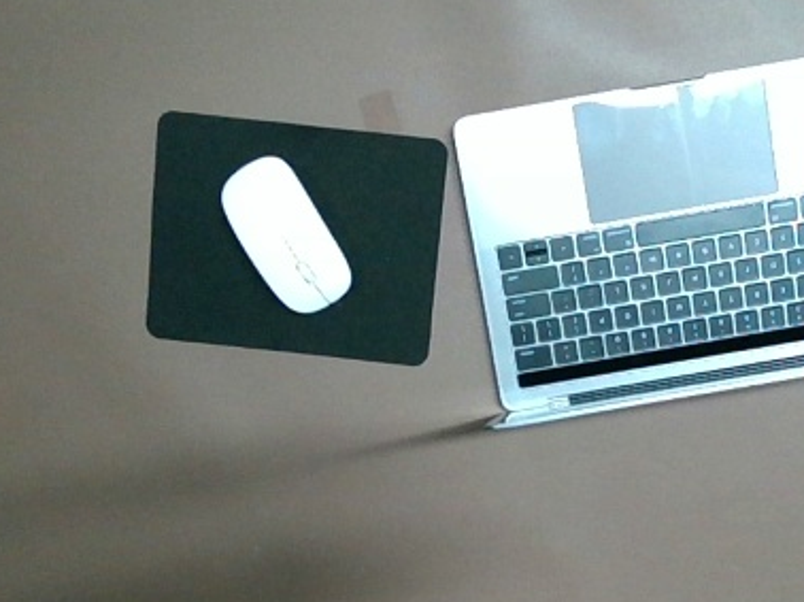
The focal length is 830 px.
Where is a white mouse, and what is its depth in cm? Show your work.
Position in the image: (279, 228)
Edges: (243, 167), (327, 307)
Size in pixels = sqrt((327 - 243)^2 + (307 - 167)^2) = 163 px
Actual size: about 11.2 cm
Distance = focal length * actual size / size in pixels = 830 * 11.2 / 163 = 57.0 cm
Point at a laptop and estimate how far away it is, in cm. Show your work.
Position in the image: (681, 239)
Edges: (679, 81), (731, 387)
Size in pixels = sqrt((731 - 679)^2 + (387 - 81)^2) = 310 px
Actual size: about 22.1 cm
Distance = focal length * actual size / size in pixels = 830 * 22.1 / 310 = 59.2 cm
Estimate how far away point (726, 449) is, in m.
0.611
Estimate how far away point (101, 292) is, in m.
0.597
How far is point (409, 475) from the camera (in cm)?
61.4
